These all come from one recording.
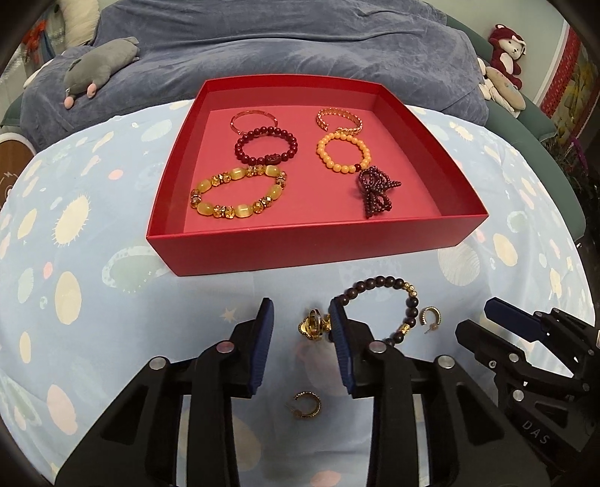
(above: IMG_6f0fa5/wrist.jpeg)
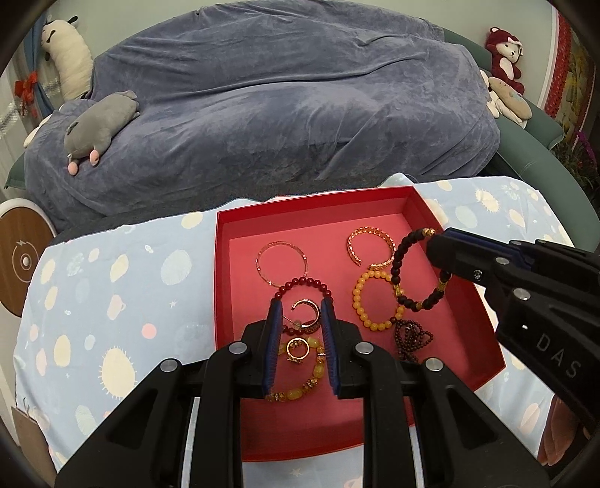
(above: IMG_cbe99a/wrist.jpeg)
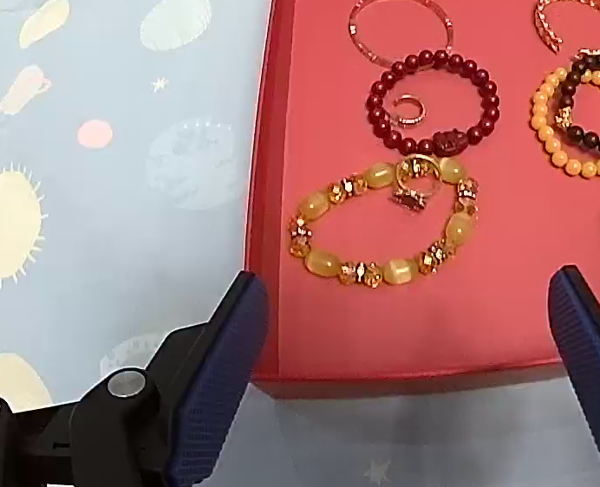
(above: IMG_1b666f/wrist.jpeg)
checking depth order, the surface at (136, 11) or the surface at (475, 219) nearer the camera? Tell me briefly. Closer: the surface at (475, 219)
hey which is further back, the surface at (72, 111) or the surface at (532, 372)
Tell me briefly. The surface at (72, 111).
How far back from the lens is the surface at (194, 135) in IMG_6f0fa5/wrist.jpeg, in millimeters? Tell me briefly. Depth: 189mm.
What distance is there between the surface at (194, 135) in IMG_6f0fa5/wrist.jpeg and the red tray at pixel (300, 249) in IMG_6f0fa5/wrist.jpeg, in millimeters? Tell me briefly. The distance is about 159mm.
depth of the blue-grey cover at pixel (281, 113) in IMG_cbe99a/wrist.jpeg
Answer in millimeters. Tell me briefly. About 645mm from the camera.
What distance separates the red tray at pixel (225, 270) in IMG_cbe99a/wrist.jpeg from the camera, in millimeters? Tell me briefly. Its depth is about 230mm.
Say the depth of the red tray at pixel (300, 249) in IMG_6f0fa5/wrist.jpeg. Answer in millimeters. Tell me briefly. Roughly 136mm from the viewpoint.
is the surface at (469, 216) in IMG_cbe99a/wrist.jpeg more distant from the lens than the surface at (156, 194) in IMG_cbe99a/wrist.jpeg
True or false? False.
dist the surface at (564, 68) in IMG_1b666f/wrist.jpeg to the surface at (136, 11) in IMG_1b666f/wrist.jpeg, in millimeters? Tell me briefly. approx 254mm
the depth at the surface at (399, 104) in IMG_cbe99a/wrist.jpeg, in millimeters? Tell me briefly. It's roughly 698mm from the lens.
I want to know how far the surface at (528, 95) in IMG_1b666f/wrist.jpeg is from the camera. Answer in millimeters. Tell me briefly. I'd estimate 239mm.
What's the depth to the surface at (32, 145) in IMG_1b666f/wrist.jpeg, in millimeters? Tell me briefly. 263mm or so.
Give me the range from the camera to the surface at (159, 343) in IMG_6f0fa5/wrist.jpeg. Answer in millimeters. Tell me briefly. Its depth is about 118mm.
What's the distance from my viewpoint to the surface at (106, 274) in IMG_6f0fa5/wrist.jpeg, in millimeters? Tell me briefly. About 134mm.
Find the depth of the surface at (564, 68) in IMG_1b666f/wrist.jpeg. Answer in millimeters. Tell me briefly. Roughly 237mm.
